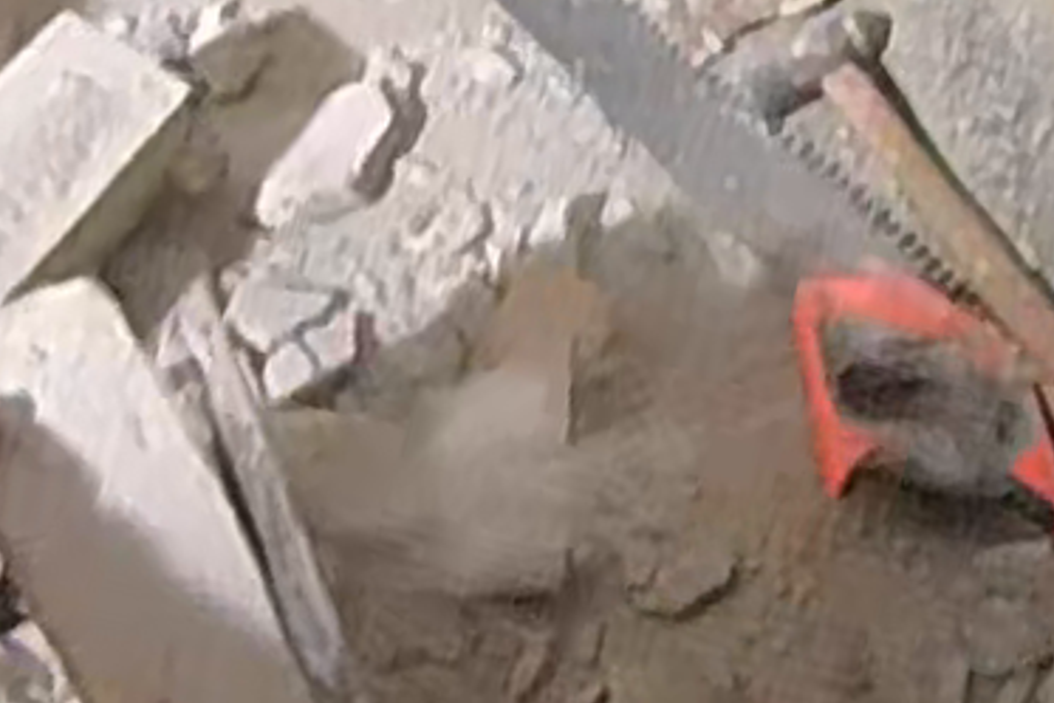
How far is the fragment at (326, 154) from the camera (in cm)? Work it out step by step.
Edges: (383, 84), (267, 231)
True size ≈ 10.1 cm
Size in the image = sqrt((383 - 267)^2 + (231 - 84)^2) = 187 px
Focal length ≈ 1880 px
Depth = focal length * true size / size in the image = 1880 * 10.1 / 187 = 101.5 cm
